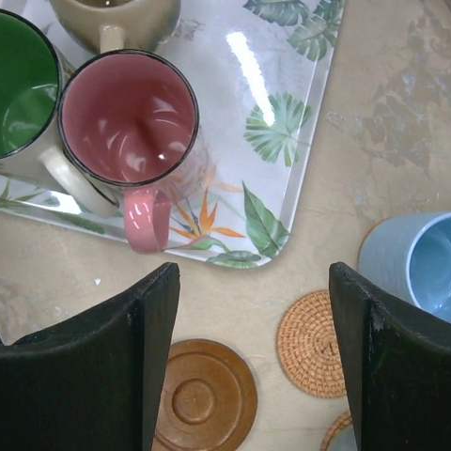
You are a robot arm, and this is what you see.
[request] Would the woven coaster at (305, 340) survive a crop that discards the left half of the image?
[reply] Yes
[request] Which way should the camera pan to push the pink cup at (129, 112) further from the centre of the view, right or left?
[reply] Right
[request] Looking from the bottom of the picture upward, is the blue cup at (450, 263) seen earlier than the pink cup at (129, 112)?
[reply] Yes
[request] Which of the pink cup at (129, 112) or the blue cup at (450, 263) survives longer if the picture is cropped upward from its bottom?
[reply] The pink cup
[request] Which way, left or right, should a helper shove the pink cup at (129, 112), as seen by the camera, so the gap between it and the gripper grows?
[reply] Left
